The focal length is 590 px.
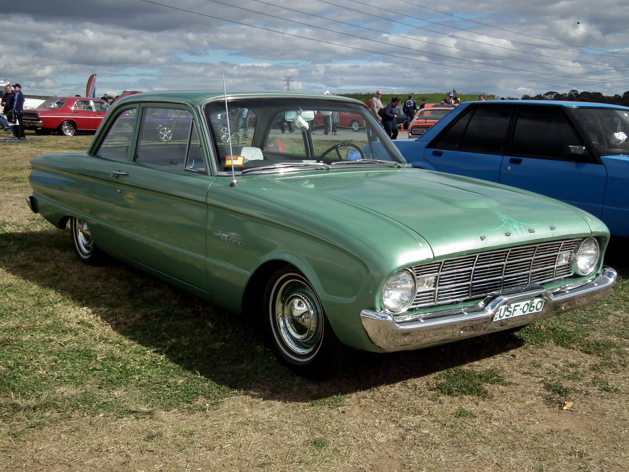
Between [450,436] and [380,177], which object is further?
[380,177]

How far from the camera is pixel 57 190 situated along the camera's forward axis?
544 centimetres

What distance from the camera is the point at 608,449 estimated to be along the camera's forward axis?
264 centimetres

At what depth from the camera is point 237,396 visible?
3.12m

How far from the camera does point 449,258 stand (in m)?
2.83

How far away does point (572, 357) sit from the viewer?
3.66m

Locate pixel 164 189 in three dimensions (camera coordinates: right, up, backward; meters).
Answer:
(-1.00, 0.31, -3.97)

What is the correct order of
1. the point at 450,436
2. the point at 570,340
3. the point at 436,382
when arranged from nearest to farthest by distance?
the point at 450,436 < the point at 436,382 < the point at 570,340

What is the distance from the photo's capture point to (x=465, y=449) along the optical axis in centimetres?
264

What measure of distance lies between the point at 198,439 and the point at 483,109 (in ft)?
16.6

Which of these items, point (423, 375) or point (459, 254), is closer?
point (459, 254)

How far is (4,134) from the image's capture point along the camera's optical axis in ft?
72.8

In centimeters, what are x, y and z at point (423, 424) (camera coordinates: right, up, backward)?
(53, -91, -286)

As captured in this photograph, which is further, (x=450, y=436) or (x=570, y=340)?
(x=570, y=340)

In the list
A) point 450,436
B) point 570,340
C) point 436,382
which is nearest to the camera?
point 450,436

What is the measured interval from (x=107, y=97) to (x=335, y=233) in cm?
3410

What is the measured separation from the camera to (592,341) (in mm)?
3895

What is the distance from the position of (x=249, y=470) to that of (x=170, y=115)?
8.69 feet

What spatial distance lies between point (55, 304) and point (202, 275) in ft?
4.71

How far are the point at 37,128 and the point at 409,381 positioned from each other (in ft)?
73.8

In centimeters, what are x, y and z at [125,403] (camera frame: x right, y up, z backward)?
(-96, -85, -302)

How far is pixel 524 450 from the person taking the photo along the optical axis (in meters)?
2.64

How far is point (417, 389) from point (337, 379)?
442 mm
